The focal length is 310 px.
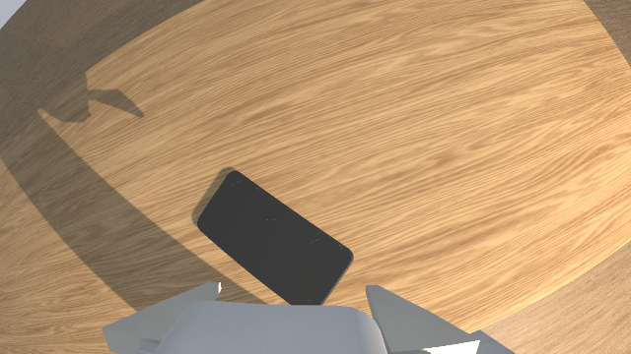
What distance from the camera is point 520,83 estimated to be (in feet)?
0.977

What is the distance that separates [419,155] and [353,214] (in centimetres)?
8.8

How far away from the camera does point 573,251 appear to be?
0.799 feet

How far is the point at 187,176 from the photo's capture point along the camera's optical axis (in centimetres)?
34.2

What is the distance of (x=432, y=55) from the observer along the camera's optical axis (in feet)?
1.067

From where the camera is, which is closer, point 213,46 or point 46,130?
point 213,46

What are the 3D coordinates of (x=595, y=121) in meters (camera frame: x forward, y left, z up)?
(0.268, -0.339, 0.068)

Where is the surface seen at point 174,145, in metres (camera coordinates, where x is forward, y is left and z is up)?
(0.357, 0.173, 0.039)

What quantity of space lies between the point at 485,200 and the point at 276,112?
240 mm

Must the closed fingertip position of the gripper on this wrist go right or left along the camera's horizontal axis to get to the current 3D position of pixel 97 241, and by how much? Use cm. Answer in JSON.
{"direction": "left", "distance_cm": 28.6}

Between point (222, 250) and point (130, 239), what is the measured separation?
5.29 inches

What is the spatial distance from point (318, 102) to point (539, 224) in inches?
10.56

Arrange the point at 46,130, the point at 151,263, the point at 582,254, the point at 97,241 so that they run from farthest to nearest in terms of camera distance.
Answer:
1. the point at 46,130
2. the point at 97,241
3. the point at 151,263
4. the point at 582,254

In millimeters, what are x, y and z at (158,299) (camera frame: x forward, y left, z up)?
(312, 182, -142)

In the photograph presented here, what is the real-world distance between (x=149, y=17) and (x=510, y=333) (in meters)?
2.622

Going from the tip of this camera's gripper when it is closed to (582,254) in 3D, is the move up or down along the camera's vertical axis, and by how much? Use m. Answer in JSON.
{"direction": "down", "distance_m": 0.032}

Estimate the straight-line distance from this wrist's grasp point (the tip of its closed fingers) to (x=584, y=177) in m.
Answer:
0.337

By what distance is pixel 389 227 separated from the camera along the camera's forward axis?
289mm

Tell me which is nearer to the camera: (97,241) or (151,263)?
(151,263)

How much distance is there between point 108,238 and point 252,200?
0.718 feet

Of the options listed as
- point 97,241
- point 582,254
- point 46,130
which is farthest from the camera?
point 46,130

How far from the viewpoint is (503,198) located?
27.4cm

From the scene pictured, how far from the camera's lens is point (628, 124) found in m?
0.256

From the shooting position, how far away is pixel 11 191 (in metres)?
0.422

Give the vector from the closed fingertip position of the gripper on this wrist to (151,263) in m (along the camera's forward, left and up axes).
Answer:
(0.191, 0.183, -0.053)

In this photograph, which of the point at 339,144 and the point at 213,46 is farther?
the point at 213,46

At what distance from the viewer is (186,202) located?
1.097ft
